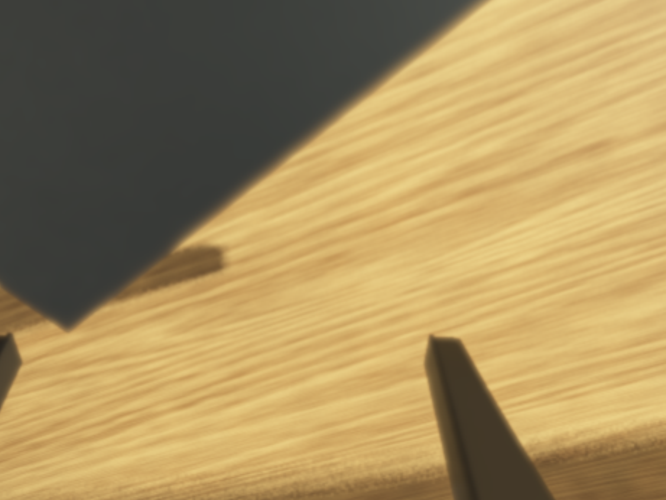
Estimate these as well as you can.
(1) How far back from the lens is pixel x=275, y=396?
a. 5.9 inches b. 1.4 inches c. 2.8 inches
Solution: a
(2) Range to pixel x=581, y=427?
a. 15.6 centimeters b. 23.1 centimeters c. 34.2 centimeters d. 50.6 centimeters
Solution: a
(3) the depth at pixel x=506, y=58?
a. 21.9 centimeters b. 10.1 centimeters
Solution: b
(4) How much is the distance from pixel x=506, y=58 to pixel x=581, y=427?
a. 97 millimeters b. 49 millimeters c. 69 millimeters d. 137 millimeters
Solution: a
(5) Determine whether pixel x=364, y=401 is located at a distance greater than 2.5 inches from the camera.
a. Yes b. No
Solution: a
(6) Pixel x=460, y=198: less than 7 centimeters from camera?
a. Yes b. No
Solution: b
